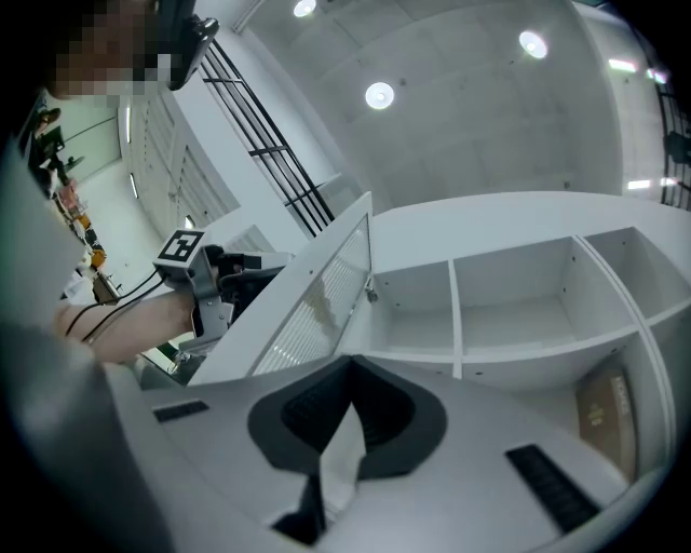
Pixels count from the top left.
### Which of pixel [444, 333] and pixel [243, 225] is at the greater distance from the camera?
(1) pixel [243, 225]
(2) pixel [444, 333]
1

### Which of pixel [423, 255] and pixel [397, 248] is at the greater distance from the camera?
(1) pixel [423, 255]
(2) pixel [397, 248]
2

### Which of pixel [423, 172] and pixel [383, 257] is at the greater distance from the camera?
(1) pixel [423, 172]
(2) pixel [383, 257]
1

